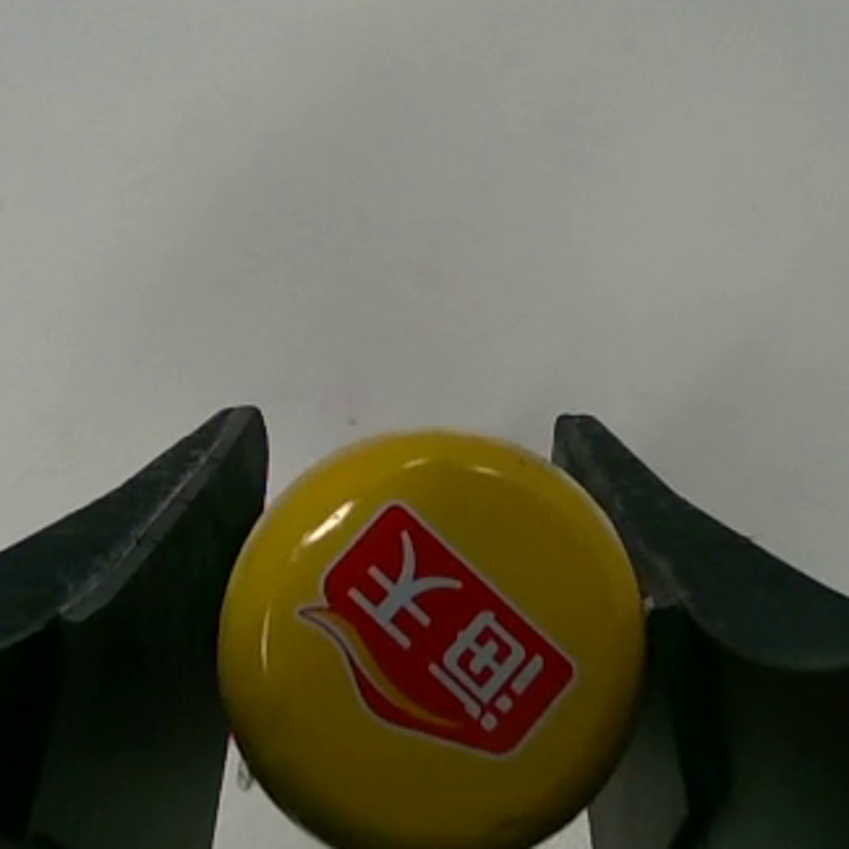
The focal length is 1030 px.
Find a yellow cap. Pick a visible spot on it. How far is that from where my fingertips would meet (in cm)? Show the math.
Where the fingertips would meet: at (411, 433), depth ≈ 14.9 cm
Yellow cap: at (434, 646), depth ≈ 8.2 cm
Ahead = object depth - fingertip depth = 8.2 - 14.9 = -6.7 cm
Right of the fingertips ≈ 0.4 cm
Down from the fingertips ≈ 0.9 cm
Straight-line distance = sqrt(ahead^2 + right^2 + down^2) = sqrt((-6.7)^2 + 0.4^2 + 0.9^2) = 6.8 cm
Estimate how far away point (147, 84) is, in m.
0.355
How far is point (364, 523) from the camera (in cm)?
8.4
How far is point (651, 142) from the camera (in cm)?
35.7
